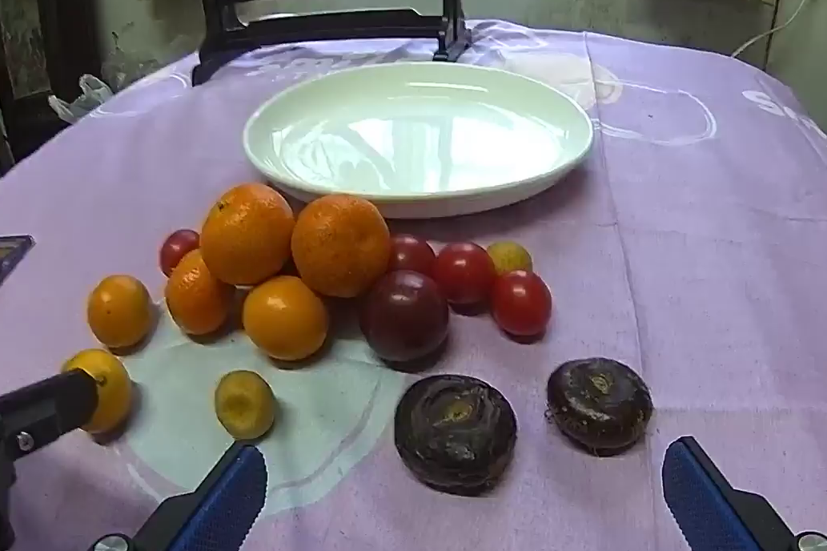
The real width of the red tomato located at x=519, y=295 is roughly 2.7 cm.
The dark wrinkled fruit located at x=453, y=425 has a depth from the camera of 16.6 cm.
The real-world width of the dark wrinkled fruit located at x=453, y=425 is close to 4.2 cm.
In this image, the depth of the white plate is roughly 36.5 cm.
